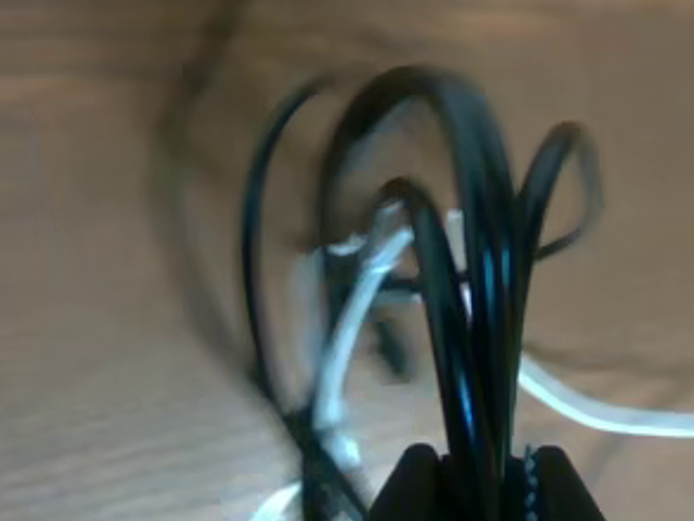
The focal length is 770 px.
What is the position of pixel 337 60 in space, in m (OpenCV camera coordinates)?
(-0.003, -0.088, 0.339)

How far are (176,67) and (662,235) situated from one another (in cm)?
23.1

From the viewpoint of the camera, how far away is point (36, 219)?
321 mm

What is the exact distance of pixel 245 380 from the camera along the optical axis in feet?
1.07

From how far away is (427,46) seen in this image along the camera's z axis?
34.4cm

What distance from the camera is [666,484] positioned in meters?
0.34

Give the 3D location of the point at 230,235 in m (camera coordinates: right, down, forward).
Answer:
(-0.046, -0.011, 0.328)

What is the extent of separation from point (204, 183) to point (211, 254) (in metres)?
0.03

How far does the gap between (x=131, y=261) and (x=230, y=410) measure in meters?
0.07

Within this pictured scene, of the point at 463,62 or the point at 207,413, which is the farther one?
the point at 463,62

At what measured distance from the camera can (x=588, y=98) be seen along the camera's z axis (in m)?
0.35

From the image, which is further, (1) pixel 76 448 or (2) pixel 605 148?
(2) pixel 605 148

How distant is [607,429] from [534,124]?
0.14 meters

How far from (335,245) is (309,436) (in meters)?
0.08

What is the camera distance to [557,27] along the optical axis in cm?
35.2

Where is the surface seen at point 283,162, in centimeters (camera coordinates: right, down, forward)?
(-2.5, -4.2, 33.3)

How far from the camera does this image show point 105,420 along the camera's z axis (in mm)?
318

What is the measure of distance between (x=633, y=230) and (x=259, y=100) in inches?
7.09

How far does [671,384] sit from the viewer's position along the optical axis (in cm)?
34.5

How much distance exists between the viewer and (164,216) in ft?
1.07

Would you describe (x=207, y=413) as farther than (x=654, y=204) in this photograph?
No
